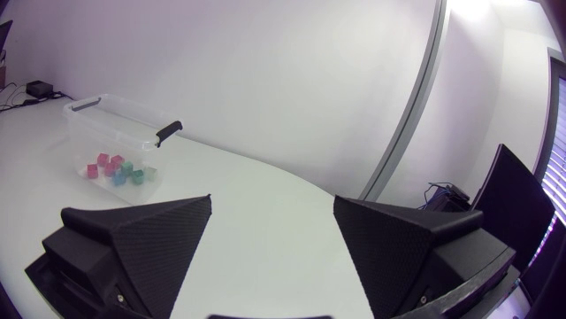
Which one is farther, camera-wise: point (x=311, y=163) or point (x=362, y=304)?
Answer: Point (x=311, y=163)
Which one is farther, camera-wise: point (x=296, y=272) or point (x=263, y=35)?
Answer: Point (x=263, y=35)
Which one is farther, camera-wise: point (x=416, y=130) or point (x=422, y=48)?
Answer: Point (x=416, y=130)
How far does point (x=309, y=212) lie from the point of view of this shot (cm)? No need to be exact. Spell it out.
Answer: Sixty-one centimetres
